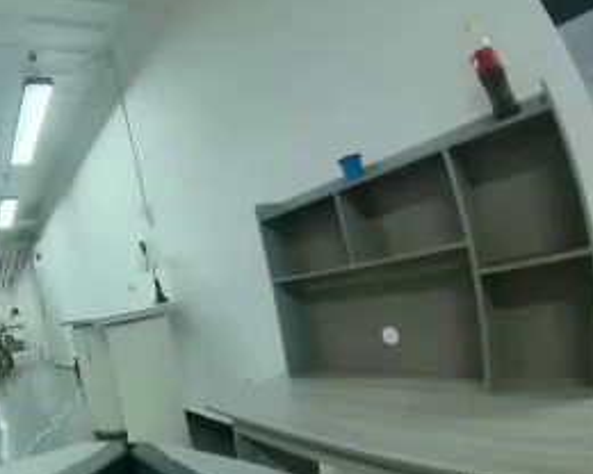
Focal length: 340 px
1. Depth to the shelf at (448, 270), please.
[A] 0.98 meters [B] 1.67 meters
[A]
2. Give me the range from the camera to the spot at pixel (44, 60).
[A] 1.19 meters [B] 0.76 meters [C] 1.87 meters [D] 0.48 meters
[C]
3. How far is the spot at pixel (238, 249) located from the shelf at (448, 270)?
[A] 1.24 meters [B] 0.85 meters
[B]
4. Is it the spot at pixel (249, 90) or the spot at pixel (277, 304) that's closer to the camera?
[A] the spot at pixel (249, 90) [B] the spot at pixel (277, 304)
[B]
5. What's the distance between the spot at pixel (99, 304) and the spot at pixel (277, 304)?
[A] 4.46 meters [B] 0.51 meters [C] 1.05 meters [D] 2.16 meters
[D]
